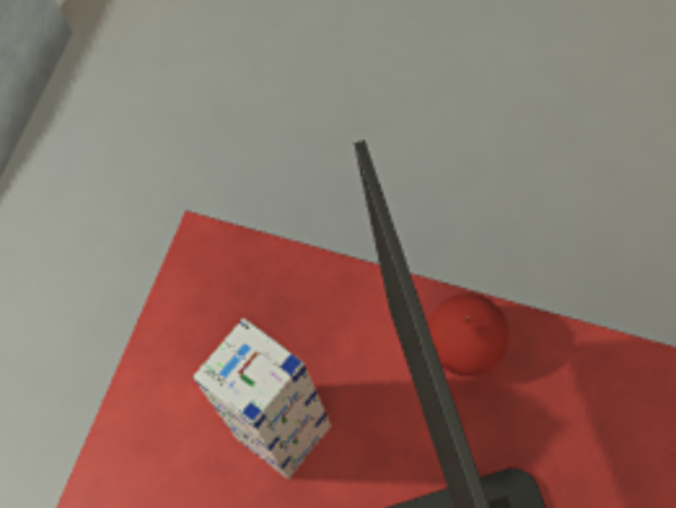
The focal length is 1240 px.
Q1. Work out how far the point at <32, 273> is from the point at <376, 138>. Use cm. Leave out the unit.
A1. 71

Q2. Tell me how far into the scene the point at <32, 273> sits, measured from the camera. Use cm. Leave out the unit.
A2. 238

Q3. Which one is less deep in the scene, the point at <268, 247> or the point at <68, 449>?
A3. point at <268, 247>

Q4. The point at <540, 504> and the point at <376, 138>: how much farther off is the second one? Use cm. Leave out the unit.
A4. 124

